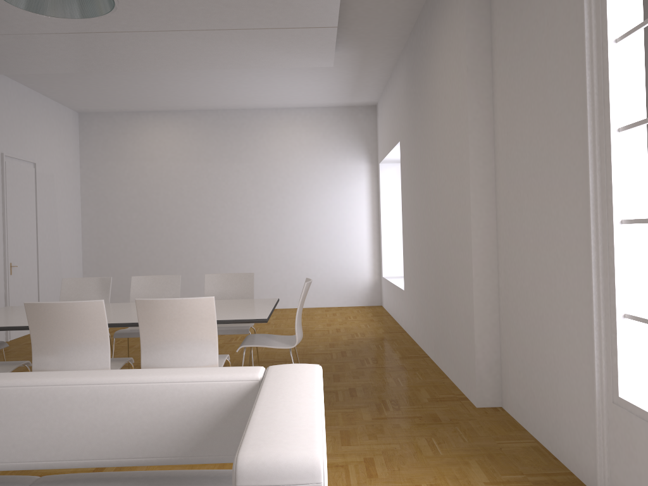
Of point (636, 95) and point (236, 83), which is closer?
point (636, 95)

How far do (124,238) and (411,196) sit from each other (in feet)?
18.1

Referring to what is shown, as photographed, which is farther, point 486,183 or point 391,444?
point 486,183

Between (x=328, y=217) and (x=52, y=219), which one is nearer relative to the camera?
(x=52, y=219)

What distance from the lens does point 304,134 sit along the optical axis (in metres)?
9.80

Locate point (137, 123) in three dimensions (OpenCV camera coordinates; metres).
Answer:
(-3.24, -1.88, 9.76)

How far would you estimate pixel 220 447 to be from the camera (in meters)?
1.69

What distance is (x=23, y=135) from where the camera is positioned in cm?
786

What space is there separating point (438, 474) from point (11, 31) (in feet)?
17.8

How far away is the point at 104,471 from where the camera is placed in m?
3.12

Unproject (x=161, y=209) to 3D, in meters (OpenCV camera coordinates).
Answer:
(-2.82, -0.37, 9.76)

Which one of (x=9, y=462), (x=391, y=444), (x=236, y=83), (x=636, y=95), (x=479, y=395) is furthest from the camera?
(x=236, y=83)

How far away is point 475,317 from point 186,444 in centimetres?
280

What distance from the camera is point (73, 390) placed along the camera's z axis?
172cm

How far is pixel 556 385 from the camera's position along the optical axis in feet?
10.2

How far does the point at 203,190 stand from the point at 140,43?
4.09 meters

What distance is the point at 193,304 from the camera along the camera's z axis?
3.34 meters

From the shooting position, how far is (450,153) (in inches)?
181

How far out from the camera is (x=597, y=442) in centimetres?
258

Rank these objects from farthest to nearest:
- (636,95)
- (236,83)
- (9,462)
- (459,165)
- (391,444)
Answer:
(236,83) → (459,165) → (391,444) → (636,95) → (9,462)

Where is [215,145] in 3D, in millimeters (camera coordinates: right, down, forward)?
(-1891, -1499, 9777)

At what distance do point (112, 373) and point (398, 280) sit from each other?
7.30 meters

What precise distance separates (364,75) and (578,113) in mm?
5456
